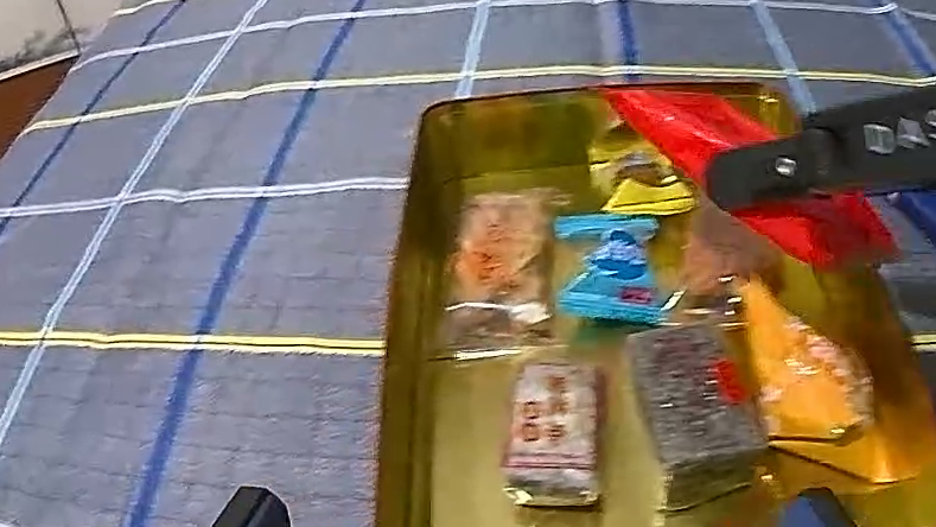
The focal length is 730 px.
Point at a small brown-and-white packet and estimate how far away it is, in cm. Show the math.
Position in the image: (556, 433)
Edge pixels: (549, 504), (555, 357)
Size in the image = √((555 − 549)² + (504 − 357)²) = 147 px
Physical size ≈ 5.3 cm
Depth = focal length × physical size ÷ size in the image = 730 × 5.3 ÷ 147 = 26.3 cm
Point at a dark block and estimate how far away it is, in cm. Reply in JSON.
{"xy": [696, 427], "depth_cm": 23.6}
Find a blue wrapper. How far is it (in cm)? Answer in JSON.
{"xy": [613, 273], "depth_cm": 29.4}
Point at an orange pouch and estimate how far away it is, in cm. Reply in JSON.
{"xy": [815, 374], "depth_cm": 23.6}
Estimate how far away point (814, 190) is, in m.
0.19
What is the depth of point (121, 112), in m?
0.47
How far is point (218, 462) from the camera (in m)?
0.27
